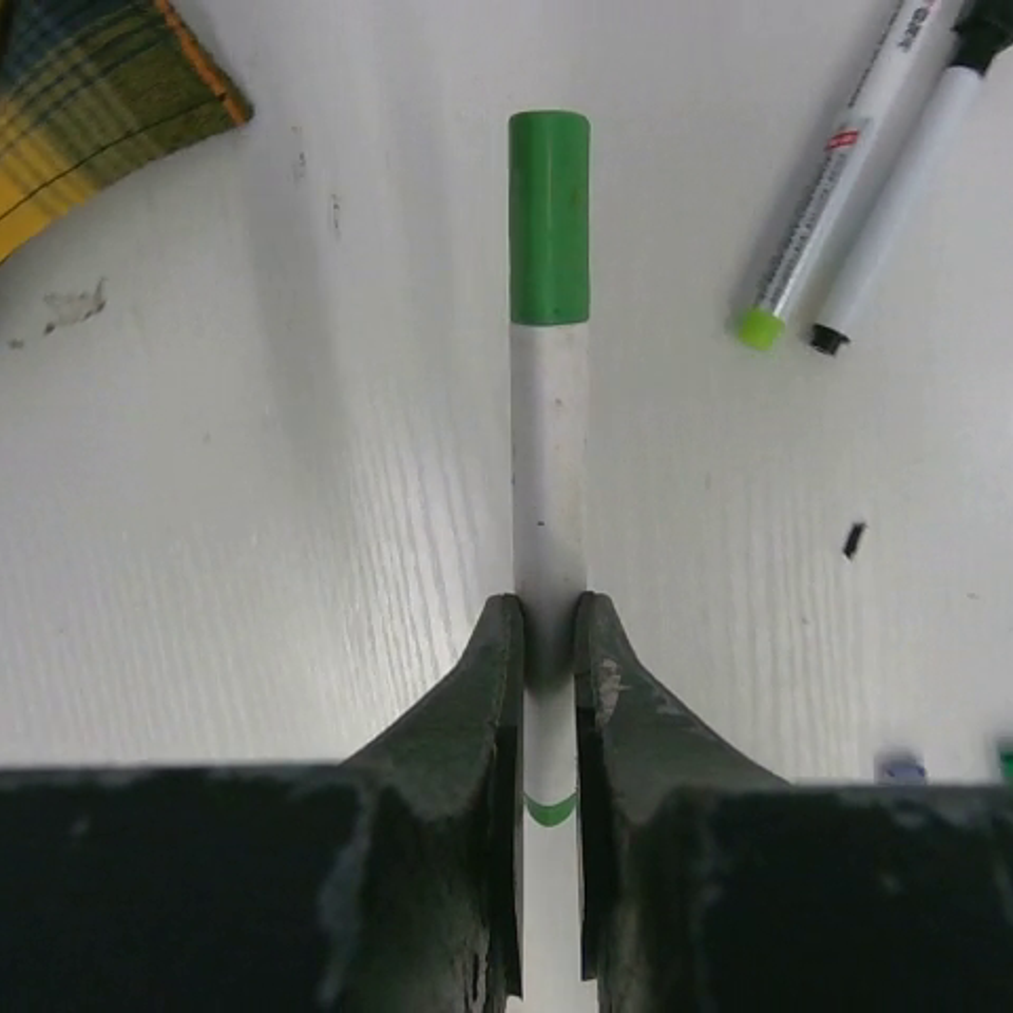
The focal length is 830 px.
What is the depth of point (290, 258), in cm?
19.7
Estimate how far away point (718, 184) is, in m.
0.198
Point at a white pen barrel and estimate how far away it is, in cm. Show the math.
Location: (954, 96)
Edges: (829, 330), (967, 71)
Size in the image = √((967 − 829)² + (330 − 71)²) = 293 px
Actual size ≈ 6.6 cm
Distance from the camera = focal length × actual size / size in the image = 830 × 6.6 / 293 = 18.7 cm
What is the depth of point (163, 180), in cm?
19.3
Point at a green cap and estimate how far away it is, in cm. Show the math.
Location: (549, 142)
Edges: (548, 112), (548, 323)
Size in the image = 323 − 112 = 211 px
Actual size ≈ 2.9 cm
Distance from the camera = focal length × actual size / size in the image = 830 × 2.9 / 211 = 11.4 cm
